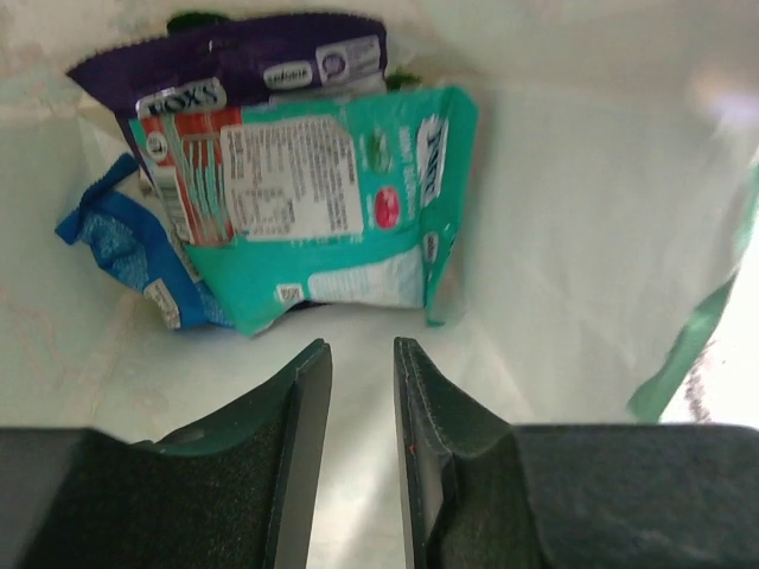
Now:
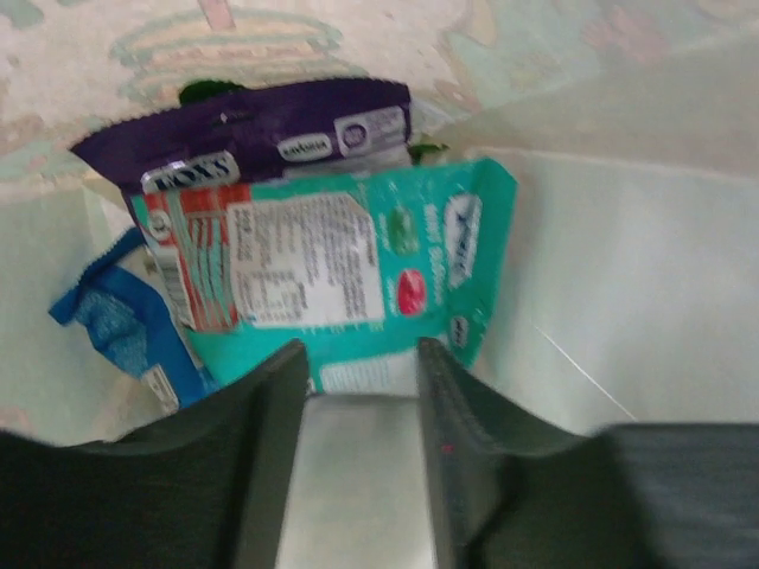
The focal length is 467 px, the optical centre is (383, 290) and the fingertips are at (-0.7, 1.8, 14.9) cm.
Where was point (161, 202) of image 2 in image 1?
[158, 125]
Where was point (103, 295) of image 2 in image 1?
[104, 217]
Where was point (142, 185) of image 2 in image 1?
[136, 111]
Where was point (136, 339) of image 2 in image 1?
[137, 257]
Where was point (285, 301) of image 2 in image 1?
[276, 216]
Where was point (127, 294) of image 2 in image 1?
[125, 216]
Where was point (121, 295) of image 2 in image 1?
[120, 217]
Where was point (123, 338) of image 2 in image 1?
[125, 256]
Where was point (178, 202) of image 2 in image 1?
[173, 125]
